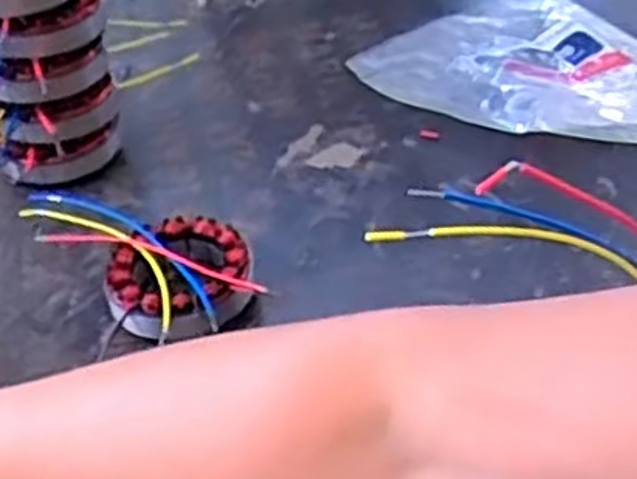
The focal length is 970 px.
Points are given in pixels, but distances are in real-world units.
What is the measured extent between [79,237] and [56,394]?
0.978 feet

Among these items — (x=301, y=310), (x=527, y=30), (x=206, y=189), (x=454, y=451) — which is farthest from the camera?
(x=527, y=30)

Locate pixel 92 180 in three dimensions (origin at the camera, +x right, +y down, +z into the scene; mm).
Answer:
(-163, -42, 709)

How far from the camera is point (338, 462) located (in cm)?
30.8

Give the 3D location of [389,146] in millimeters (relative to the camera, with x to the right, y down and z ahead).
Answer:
(52, -68, 706)

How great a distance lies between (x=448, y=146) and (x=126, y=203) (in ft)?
0.761

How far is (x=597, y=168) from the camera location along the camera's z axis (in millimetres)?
652

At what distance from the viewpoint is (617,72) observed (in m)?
0.712

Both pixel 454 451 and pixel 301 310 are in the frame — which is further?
pixel 301 310

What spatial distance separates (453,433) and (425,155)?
426 mm

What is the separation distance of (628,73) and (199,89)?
33.6 cm

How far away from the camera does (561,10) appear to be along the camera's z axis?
2.635ft

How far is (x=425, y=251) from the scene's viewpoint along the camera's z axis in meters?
0.612

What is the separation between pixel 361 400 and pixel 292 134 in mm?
449

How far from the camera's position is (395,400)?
0.295 meters

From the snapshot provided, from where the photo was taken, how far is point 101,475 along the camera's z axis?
1.068ft

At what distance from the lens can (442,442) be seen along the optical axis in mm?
293

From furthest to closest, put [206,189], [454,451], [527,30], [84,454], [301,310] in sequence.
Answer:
[527,30]
[206,189]
[301,310]
[84,454]
[454,451]

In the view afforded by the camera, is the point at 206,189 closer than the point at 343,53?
Yes

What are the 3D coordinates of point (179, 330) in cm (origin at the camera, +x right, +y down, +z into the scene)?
(-7.9, 5.2, 55.0)

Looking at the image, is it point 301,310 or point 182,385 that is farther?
point 301,310

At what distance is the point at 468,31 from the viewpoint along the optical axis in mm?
794

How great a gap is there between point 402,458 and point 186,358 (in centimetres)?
8.0
